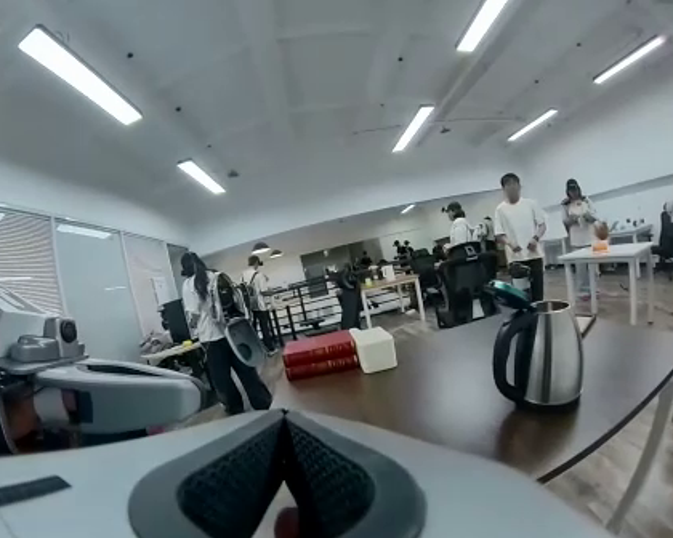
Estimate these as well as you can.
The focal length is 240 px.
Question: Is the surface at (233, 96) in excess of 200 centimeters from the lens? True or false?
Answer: true

